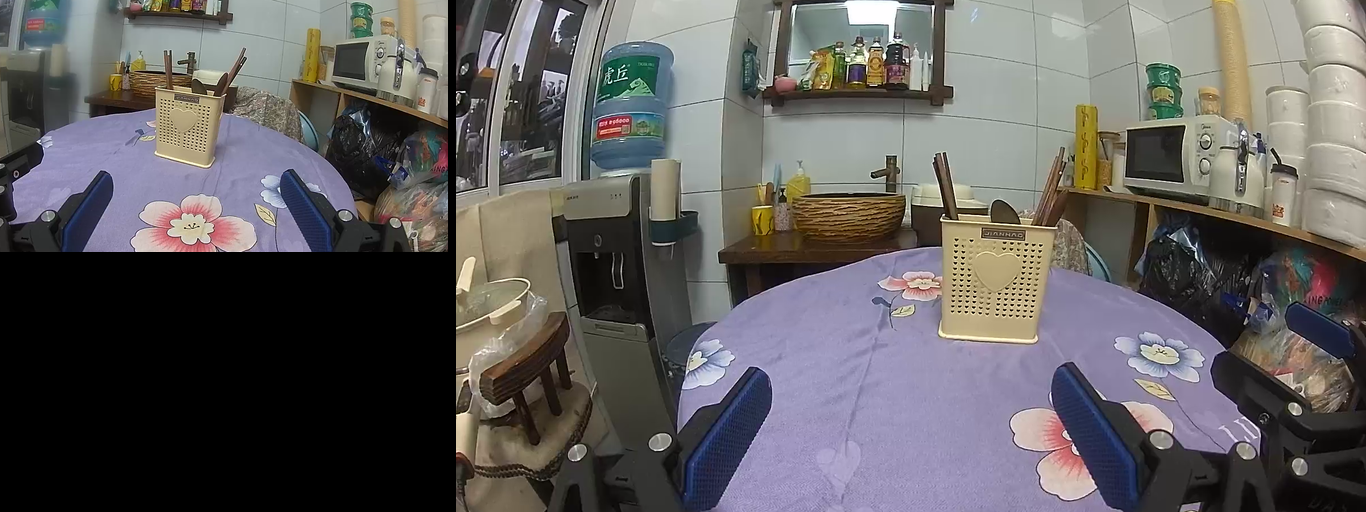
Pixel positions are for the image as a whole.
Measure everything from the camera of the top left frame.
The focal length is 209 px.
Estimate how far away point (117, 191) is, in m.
0.32
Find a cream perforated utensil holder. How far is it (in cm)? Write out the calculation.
Location: (188, 127)
Endpoints: (156, 120), (217, 131)
Size in the image = sqrt((217 - 156)^2 + (131 - 120)^2) = 62 px
Real size: about 13.4 cm
Distance from the camera = focal length * real size / size in the image = 209 * 13.4 / 62 = 45.2 cm
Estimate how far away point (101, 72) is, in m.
1.22
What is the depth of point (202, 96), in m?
0.40
